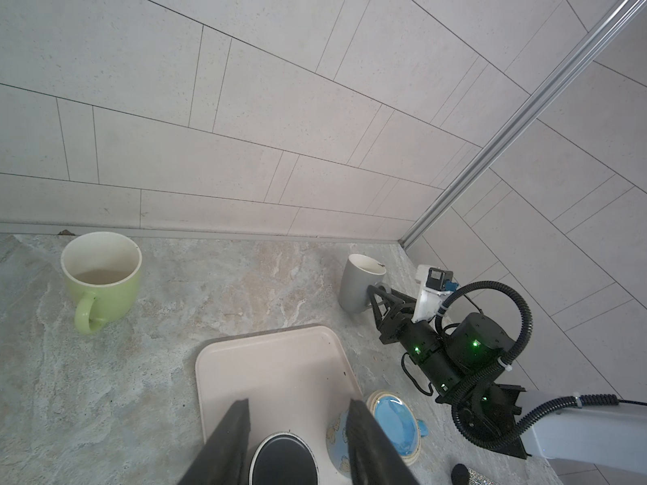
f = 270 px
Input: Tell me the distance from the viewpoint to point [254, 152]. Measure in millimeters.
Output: 506
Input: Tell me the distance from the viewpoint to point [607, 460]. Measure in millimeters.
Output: 303
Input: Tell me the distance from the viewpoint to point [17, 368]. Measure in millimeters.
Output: 278
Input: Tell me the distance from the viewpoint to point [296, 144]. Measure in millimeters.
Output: 533
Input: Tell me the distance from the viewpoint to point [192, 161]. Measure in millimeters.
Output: 463
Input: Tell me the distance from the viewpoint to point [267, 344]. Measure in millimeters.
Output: 455
